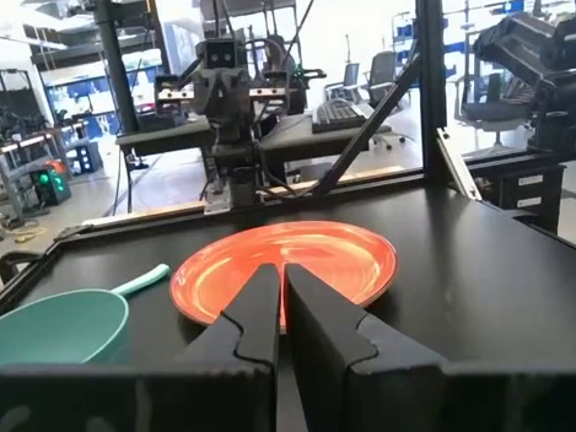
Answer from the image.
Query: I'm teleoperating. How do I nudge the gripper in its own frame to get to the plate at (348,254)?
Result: 11.8 centimeters right, then 16.5 centimeters down, then 36.2 centimeters forward
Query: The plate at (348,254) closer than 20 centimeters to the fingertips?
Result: No
